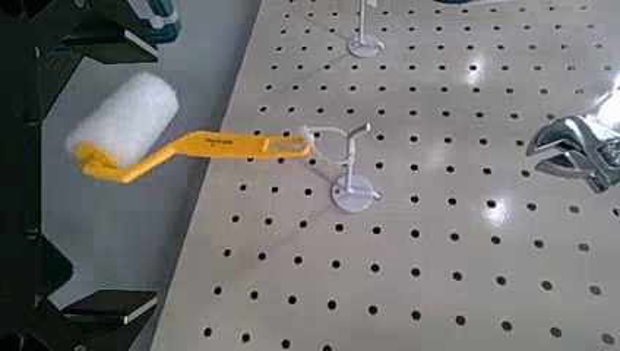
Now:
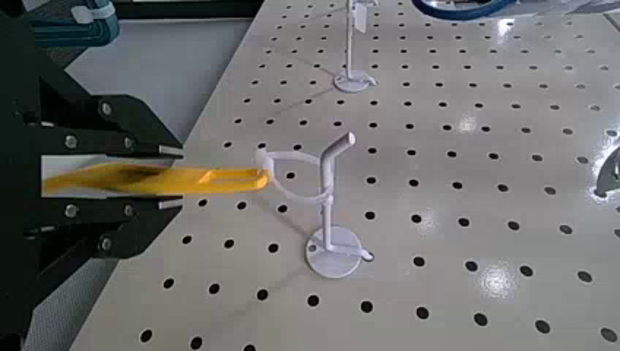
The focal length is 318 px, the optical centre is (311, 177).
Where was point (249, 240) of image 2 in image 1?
[289, 186]
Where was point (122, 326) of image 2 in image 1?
[209, 247]
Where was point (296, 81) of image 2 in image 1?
[314, 46]
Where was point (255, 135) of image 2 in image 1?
[284, 100]
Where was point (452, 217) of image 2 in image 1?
[442, 165]
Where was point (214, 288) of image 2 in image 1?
[268, 221]
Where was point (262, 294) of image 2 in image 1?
[303, 224]
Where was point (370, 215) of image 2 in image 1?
[379, 165]
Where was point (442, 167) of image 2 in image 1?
[437, 125]
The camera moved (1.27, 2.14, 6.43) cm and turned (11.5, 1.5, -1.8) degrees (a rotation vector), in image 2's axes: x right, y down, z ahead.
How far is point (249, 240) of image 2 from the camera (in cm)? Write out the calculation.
Same point in image 1: (289, 186)
Lens distortion: small
With the camera's turn undone = (289, 186) rotated by (-11.5, -1.5, 1.8) degrees = (279, 250)
Shift in x = 279 - 249 = 30 px
Pixels from centre = 279 - 311 = -32 px
Depth = (focal length * move right - pixels from centre * move ahead) / shift = (318 * 1.27 - (-32) * 6.43) / 30 = (403.86 - (-205.76)) / 30 = 609.62 / 30 = 20.3 cm
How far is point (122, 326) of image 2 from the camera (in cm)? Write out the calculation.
Same point in image 1: (209, 247)
Lens distortion: small
With the camera's turn undone = (209, 247) rotated by (-11.5, -1.5, 1.8) degrees = (189, 315)
Shift in x = 189 - 122 = 67 px
Pixels from centre = 189 - 311 = -122 px
Depth = (focal length * move right - pixels from centre * move ahead) / shift = (318 * 1.27 - (-122) * 6.43) / 67 = (403.86 - (-784.46)) / 67 = 1188.32 / 67 = 17.7 cm
